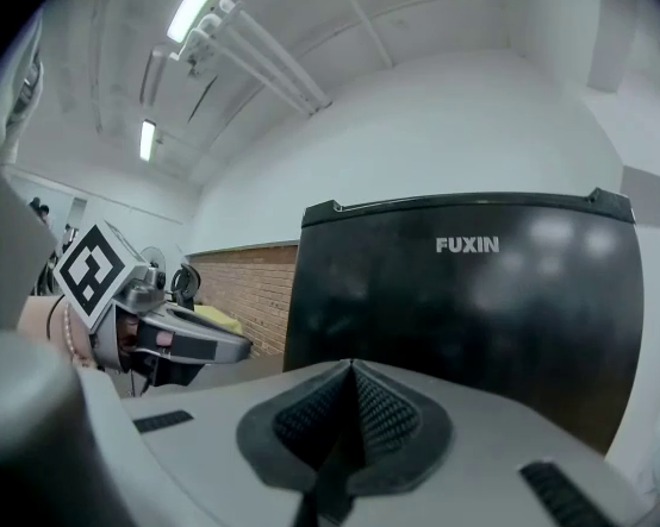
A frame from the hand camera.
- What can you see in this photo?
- There is a gripper, a dark FUXIN appliance, a hand holding a device with a black-and-white marker cube, fans, a brick-patterned wall section and ceiling lights.
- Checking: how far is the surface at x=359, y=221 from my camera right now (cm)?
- Around 19.4 cm
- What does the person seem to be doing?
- They seem to be using hand-held grippers in front of an appliance, perhaps to open it, though the exact task isn't clear.
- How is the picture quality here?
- Evenly lit, slightly soft, with wide-angle distortion
